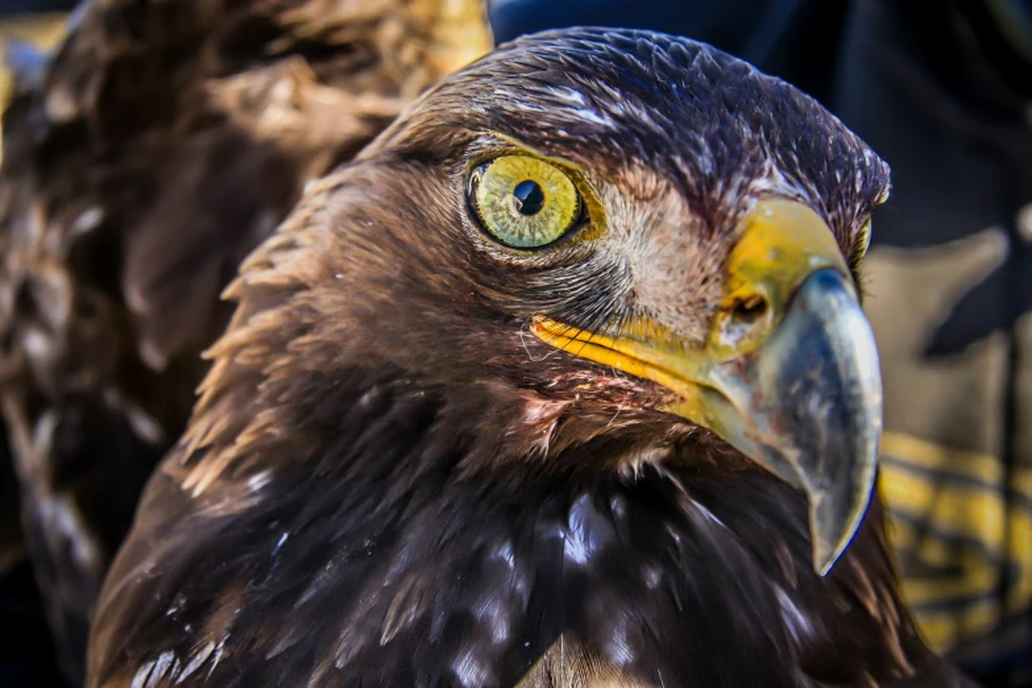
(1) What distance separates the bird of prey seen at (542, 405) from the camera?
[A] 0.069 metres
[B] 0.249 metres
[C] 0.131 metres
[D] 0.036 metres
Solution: [B]
